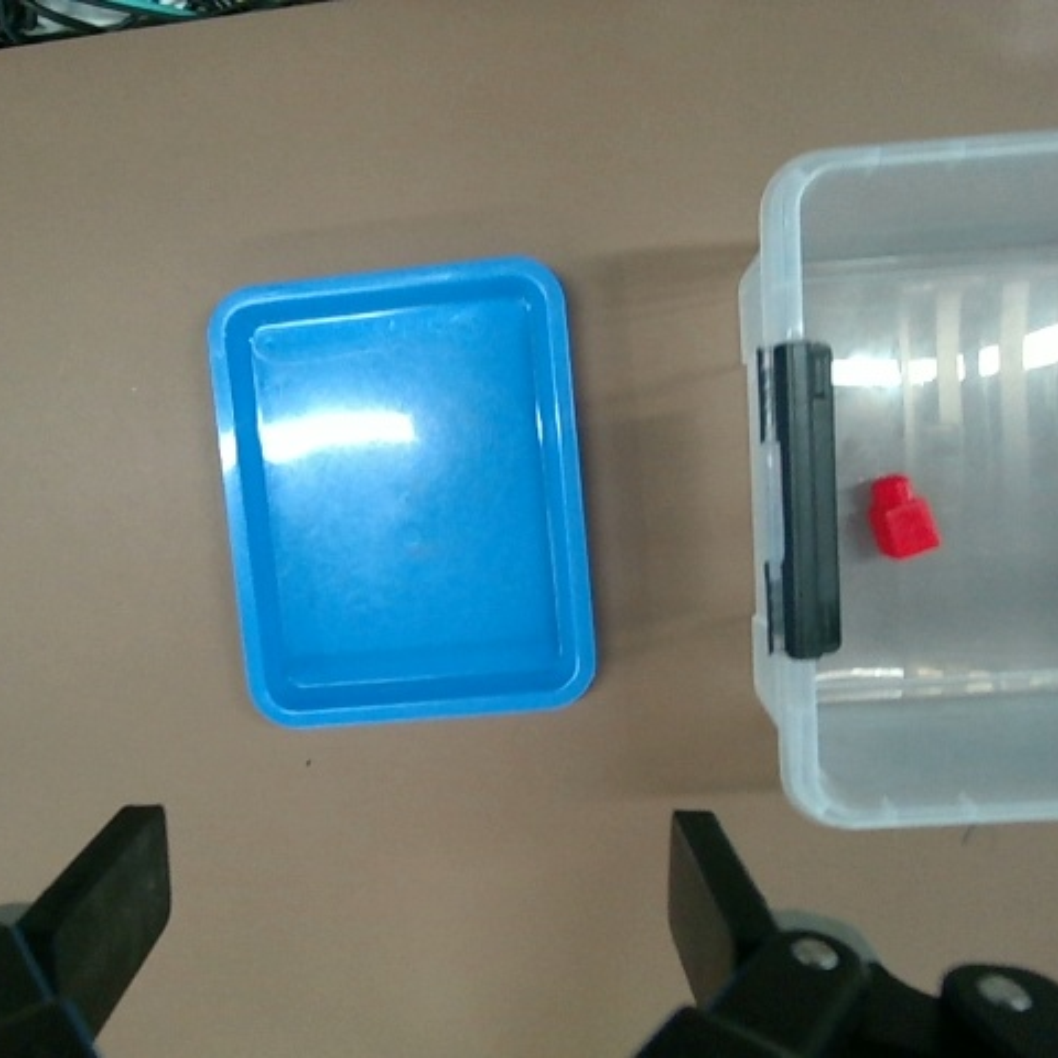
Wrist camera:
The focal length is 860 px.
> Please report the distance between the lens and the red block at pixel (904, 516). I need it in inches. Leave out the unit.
24
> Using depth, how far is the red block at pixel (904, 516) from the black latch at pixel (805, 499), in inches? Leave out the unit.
7
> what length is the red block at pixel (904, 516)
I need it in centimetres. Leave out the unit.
6
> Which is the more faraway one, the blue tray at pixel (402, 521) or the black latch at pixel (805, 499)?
blue tray
